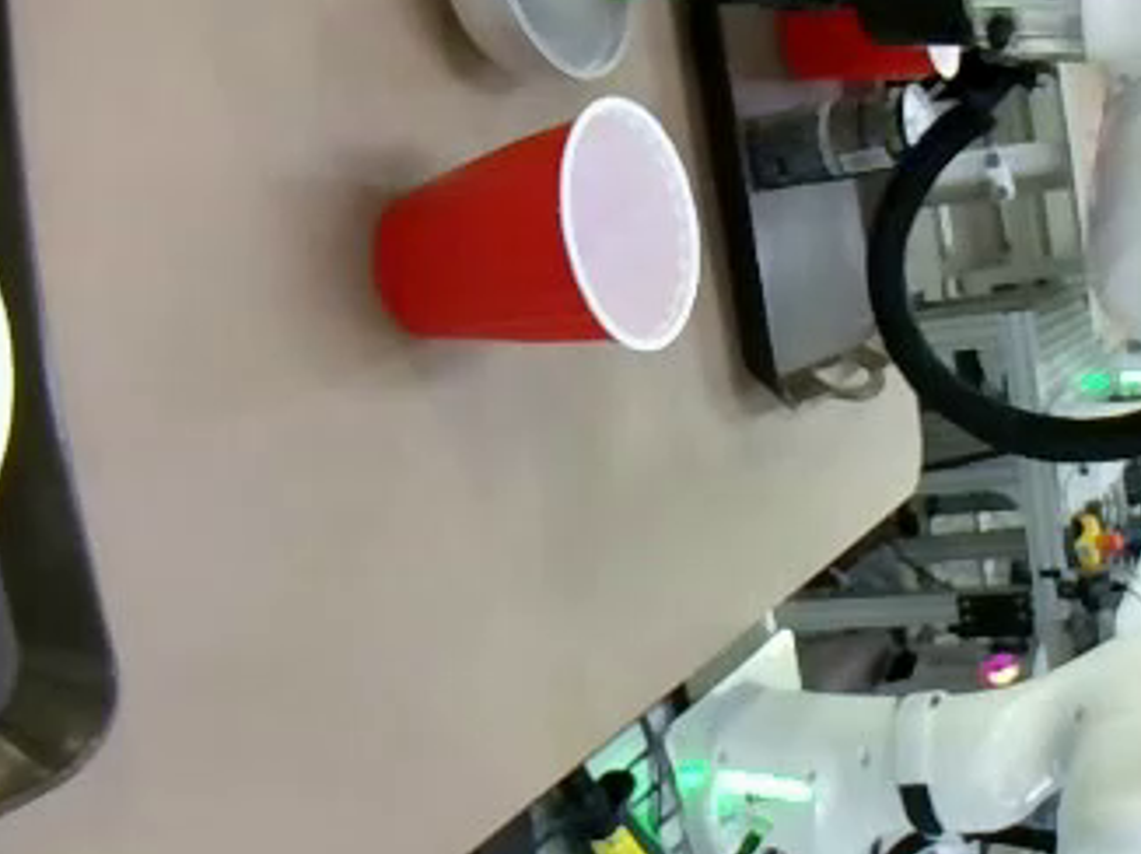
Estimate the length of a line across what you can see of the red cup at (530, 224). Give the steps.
True size ≈ 14.3 cm
Edges: (379, 224), (694, 224)
Size in the image = 694 − 379 = 315 px
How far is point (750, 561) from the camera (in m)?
0.979
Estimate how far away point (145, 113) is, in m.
0.426
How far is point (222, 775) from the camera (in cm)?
45.7
